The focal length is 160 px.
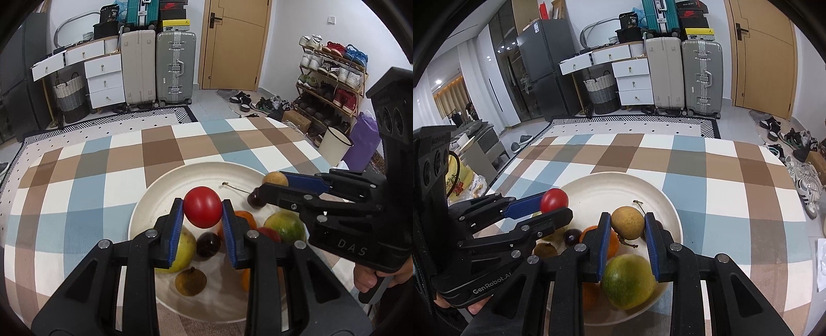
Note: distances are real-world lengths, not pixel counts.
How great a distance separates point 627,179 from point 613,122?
1.551 metres

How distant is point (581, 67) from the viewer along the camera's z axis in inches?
56.21

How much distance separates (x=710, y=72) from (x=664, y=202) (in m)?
1.472

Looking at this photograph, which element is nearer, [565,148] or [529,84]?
[565,148]

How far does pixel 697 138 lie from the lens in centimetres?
32.5

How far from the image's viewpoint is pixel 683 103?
1.413 meters

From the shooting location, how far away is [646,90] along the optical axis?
58.43 inches

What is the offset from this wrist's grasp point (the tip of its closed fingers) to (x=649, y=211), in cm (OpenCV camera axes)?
(2.9, 0.8, 8.3)

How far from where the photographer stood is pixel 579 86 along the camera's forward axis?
1812mm

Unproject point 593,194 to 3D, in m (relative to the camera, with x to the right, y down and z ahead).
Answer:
(-0.054, 0.025, 0.251)

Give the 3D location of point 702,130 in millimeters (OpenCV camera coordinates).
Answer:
(671, -429, 1250)

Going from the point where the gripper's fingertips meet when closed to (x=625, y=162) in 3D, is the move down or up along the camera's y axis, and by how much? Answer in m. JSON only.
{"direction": "up", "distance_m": 0.069}

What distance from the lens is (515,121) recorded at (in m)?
2.617

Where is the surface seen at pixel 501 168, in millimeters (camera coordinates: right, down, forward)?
(-1531, -129, 1477)

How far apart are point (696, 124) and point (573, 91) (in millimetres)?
1637

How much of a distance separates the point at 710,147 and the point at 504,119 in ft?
13.224

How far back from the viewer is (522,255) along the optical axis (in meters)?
0.069

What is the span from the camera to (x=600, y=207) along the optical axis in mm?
233

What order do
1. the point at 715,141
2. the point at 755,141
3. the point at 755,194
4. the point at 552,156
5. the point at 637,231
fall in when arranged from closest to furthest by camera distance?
the point at 637,231 → the point at 755,194 → the point at 715,141 → the point at 552,156 → the point at 755,141

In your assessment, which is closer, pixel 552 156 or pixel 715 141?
pixel 715 141

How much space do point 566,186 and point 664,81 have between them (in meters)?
1.519

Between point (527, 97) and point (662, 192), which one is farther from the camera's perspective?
point (527, 97)

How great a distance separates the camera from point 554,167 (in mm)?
346

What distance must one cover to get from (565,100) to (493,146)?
111.4cm

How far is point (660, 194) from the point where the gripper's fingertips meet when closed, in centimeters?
8.6

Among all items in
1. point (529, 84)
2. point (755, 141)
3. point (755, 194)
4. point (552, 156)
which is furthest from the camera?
point (529, 84)

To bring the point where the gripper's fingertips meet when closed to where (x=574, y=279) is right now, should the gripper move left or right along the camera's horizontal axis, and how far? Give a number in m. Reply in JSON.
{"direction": "left", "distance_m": 0.023}
